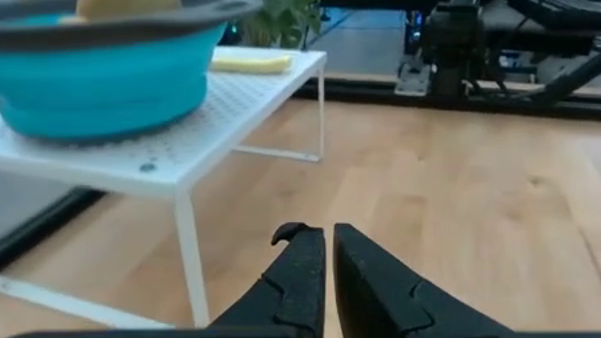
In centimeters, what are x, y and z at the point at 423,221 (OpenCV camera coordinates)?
(12.0, 5.2, 43.0)

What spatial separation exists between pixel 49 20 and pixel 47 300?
0.753ft

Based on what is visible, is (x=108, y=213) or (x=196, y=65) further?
(x=108, y=213)

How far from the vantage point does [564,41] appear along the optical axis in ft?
3.157

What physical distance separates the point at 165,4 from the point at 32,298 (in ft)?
0.846

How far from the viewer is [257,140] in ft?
2.016

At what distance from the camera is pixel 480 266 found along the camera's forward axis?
0.370m

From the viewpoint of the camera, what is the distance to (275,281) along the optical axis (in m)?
0.073

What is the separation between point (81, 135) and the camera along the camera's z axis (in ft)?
0.882

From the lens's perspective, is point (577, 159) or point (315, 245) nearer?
point (315, 245)

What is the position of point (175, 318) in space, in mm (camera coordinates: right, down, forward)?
(-95, 113, 323)

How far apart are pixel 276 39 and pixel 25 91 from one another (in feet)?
1.321

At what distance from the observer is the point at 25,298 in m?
0.343

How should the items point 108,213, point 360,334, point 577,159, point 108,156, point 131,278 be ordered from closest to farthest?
point 360,334 → point 108,156 → point 131,278 → point 108,213 → point 577,159

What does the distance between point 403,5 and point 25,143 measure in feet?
3.358

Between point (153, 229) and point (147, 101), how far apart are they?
0.195 meters

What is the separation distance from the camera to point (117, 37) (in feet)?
0.748

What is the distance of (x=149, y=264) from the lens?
380 mm

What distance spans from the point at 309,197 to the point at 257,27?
26.2 centimetres

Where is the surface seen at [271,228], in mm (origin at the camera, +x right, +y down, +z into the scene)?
(-29, 58, 426)

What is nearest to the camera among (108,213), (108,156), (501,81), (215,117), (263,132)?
(108,156)

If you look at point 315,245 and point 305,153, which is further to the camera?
point 305,153

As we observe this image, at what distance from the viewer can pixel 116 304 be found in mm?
338
